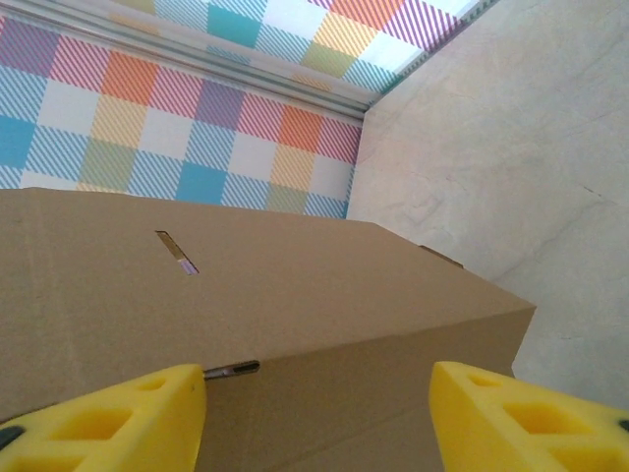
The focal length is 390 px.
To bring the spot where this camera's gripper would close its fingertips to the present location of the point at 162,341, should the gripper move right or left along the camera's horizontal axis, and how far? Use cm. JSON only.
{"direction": "left", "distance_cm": 4.2}

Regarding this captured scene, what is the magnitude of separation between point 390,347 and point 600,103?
0.292 meters

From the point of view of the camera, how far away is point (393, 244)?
0.886ft

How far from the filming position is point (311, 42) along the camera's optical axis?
665 mm

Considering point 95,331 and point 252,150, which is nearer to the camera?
point 95,331

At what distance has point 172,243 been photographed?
0.565 feet

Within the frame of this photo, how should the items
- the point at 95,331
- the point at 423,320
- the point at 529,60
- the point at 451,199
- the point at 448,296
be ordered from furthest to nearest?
1. the point at 451,199
2. the point at 529,60
3. the point at 448,296
4. the point at 423,320
5. the point at 95,331

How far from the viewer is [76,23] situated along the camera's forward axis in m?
0.700

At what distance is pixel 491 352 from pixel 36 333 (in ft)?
0.663

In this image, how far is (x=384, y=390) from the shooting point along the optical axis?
0.497 ft

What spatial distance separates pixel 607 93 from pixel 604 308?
166mm

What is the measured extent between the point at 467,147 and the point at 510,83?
80 millimetres

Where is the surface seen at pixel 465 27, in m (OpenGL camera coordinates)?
(0.216, 0.293, -0.533)

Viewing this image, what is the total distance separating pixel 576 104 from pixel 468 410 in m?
0.347

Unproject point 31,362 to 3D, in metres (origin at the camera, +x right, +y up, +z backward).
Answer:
(-0.066, -0.030, -0.091)

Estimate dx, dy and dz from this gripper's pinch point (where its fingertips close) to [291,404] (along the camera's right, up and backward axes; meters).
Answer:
(-0.007, -0.019, -0.031)

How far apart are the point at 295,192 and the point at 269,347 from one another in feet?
2.371

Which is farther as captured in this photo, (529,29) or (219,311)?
(529,29)

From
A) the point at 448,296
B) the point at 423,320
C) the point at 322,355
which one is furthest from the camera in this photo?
the point at 448,296

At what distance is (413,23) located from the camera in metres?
0.564

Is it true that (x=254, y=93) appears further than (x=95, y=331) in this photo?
Yes

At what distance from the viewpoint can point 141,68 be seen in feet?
2.454

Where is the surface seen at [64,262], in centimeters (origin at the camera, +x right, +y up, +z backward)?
(-8.7, -0.9, -13.6)

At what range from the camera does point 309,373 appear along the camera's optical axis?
0.407 feet

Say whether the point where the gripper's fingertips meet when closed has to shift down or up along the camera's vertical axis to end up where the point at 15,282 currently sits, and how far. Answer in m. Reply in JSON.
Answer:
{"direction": "up", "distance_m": 0.021}

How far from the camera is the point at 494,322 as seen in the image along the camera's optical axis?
7.68 inches

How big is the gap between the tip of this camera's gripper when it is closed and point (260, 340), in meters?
0.032
